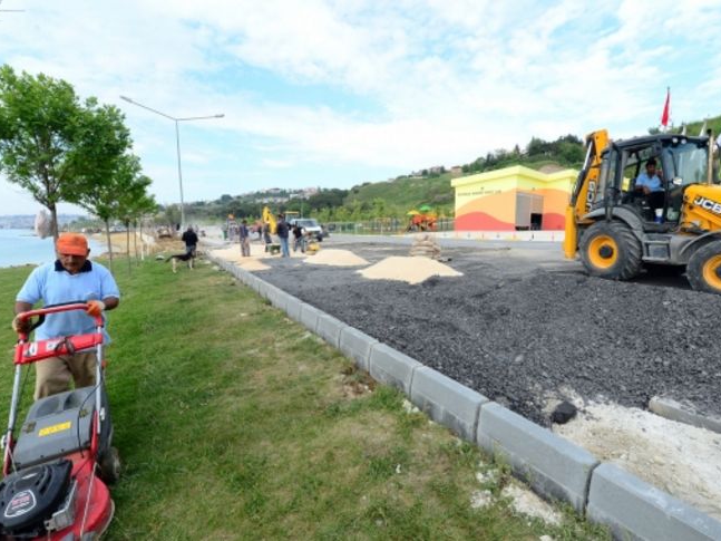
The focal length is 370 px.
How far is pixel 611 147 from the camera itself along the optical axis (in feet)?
22.3

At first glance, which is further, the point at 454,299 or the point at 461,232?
the point at 461,232

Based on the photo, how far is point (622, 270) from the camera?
21.2 feet

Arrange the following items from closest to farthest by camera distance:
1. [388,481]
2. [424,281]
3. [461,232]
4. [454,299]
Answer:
[388,481] < [454,299] < [424,281] < [461,232]

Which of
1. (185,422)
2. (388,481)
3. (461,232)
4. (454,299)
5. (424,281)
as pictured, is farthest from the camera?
(461,232)

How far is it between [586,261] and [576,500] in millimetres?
6260

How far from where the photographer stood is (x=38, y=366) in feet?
9.29

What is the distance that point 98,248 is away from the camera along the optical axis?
1589 inches

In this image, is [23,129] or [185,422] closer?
[185,422]

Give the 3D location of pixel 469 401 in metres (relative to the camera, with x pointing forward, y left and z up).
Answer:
(2.62, -0.78, -0.93)

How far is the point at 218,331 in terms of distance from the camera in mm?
5755

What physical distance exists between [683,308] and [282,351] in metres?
4.96

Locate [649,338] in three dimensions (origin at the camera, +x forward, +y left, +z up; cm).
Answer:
(403, -325, -77)

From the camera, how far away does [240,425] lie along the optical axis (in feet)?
10.5

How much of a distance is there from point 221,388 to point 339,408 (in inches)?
54.5

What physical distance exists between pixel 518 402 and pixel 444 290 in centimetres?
399

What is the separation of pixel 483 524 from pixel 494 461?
1.65ft

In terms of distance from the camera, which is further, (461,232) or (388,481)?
(461,232)

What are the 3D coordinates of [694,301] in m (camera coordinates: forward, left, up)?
(4.42, -4.17, -0.39)

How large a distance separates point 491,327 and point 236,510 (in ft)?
12.0

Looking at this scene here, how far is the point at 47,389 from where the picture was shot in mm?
2851

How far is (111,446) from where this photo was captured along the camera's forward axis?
287 cm

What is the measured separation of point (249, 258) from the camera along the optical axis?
15.5 meters
